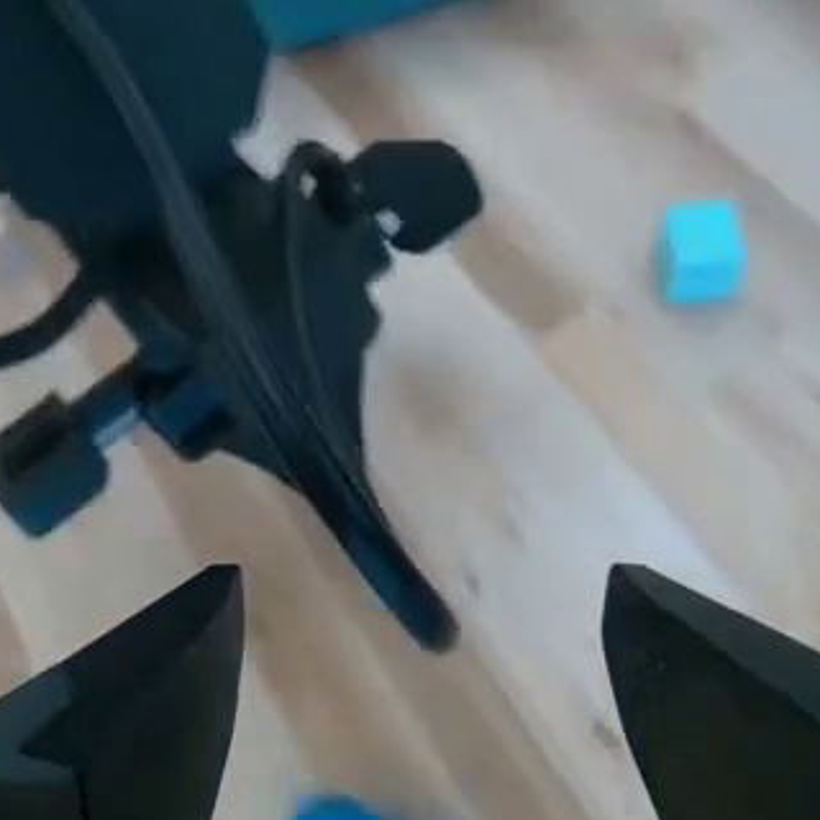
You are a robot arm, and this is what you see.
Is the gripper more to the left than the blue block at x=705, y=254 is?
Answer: Yes.
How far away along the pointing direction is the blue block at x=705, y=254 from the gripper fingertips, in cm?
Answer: Around 25.0 cm forward.
